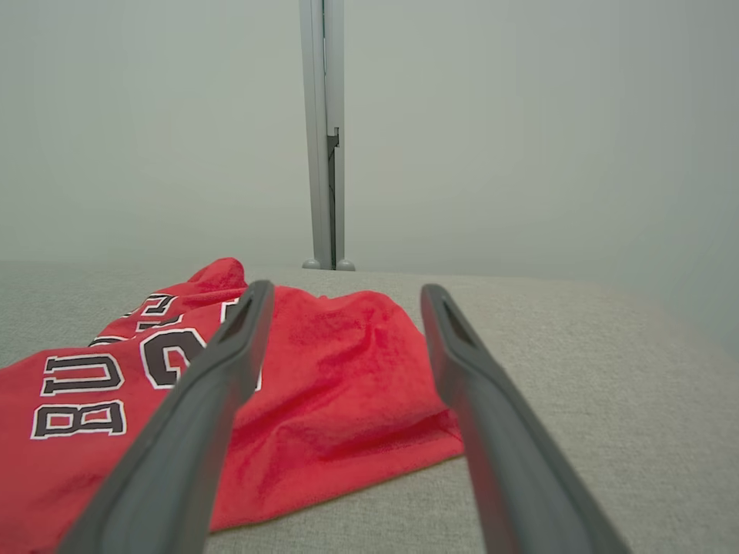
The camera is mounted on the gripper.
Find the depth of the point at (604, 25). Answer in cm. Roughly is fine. 56 cm
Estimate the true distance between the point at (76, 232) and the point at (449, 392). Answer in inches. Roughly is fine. 38 in
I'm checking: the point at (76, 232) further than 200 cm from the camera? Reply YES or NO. NO
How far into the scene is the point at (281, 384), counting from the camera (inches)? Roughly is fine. 9 in
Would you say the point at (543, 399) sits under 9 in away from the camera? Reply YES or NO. NO
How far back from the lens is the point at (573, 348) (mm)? 330 mm
